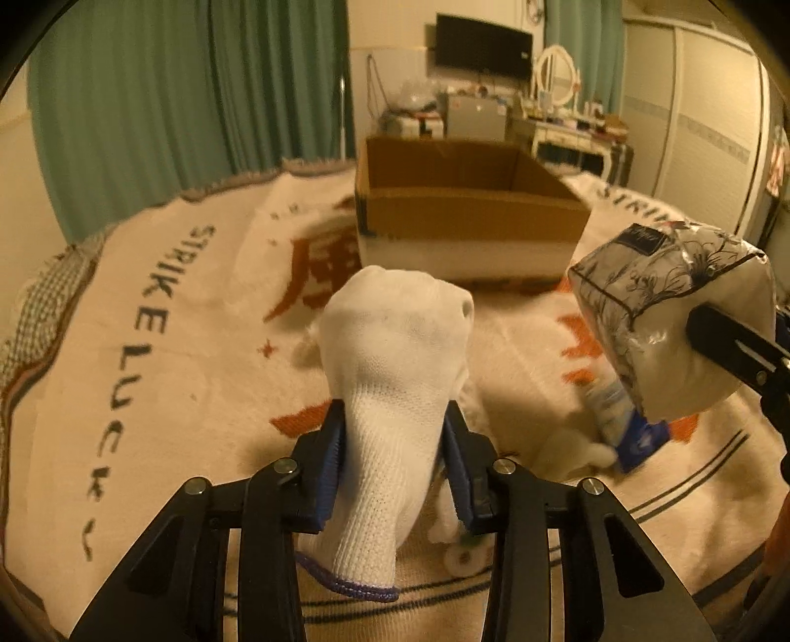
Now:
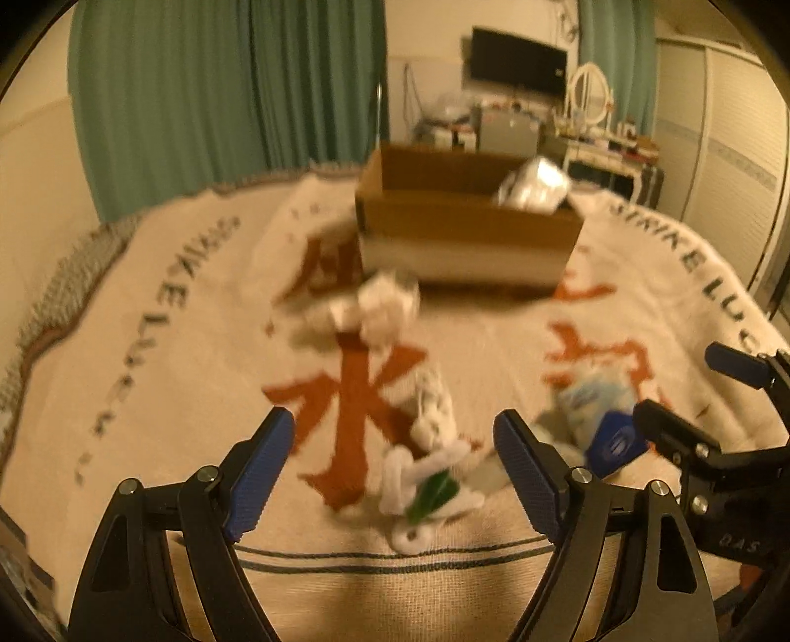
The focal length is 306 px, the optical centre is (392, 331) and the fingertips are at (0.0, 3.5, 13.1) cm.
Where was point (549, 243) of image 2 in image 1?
[558, 233]
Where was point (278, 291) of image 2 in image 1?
[269, 304]
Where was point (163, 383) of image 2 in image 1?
[157, 425]
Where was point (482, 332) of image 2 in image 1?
[496, 332]
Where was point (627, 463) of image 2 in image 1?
[650, 455]
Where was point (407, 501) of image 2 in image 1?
[454, 525]
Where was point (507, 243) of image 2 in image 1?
[516, 236]
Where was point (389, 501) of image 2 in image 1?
[438, 529]
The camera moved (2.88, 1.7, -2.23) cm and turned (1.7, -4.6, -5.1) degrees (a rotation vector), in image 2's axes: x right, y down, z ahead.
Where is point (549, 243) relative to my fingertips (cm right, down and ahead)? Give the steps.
In image 1: (558, 233)
Lens distortion: too large to triangulate
Depth ≈ 25.1 cm
Right of the camera ≈ 14.7 cm
Down from the camera ≈ -8.3 cm
Offset = (right, down, depth) - fingertips = (14.7, -8.3, 25.1) - (0.0, 3.5, 13.1) = (14.7, -11.8, 12.0) cm
Between the fingers? no
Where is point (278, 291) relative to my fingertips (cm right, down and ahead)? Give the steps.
In image 1: (269, 304)
Lens distortion: small
With the camera's turn undone = (269, 304) rotated by (-1.7, 4.6, 5.1) degrees = (299, 304)
Disparity in x = 299 - 278 = 21 px
Pixels from centre = 299 - 392 = -93 px
Depth = (focal length × move right - pixels from centre × move ahead) / disparity = (306 × 2.88 - (-93) × (-2.23)) / 21 = (881.28 - 207.39) / 21 = 673.89 / 21 = 32.1 cm
Right of the camera ≈ -12.6 cm
Down from the camera ≈ -4.5 cm
Offset = (right, down, depth) - fingertips = (-12.6, -4.5, 32.1) - (0.0, 3.5, 13.1) = (-12.6, -8.0, 19.0) cm
Between the fingers? no
